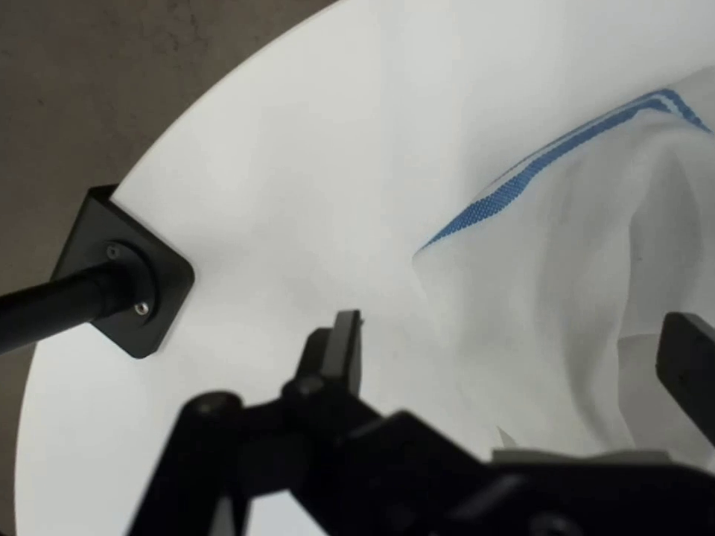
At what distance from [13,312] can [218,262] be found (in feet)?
0.350

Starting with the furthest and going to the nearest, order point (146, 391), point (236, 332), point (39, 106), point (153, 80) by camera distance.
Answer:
1. point (39, 106)
2. point (153, 80)
3. point (146, 391)
4. point (236, 332)

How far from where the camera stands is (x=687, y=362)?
139 millimetres

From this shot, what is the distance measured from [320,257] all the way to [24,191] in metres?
1.303

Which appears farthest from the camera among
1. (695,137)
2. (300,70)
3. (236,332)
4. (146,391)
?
(146,391)

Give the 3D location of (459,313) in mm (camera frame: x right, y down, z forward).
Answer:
(41, 18, 217)

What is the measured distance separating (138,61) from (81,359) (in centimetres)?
96.1

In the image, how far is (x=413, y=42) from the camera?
275 millimetres

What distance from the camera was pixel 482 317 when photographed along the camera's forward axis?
210 millimetres

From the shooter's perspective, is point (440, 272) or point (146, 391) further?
point (146, 391)

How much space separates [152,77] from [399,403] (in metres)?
1.079

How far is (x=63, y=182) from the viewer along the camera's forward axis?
51.96 inches

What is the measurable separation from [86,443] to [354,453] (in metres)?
0.393

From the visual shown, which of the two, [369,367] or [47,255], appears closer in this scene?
[369,367]

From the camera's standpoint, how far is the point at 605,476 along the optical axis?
0.293ft

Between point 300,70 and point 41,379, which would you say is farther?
point 41,379

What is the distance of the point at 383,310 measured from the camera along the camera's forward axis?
31.2 cm

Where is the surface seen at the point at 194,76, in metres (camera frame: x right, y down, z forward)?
(-0.328, -0.390, 1.146)

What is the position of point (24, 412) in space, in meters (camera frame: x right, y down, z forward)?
(-0.250, 0.109, 0.435)

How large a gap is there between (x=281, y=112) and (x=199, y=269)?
0.112 metres

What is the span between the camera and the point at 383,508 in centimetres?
9.3

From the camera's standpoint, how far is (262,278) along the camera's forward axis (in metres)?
0.337

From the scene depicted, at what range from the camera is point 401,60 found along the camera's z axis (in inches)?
10.98
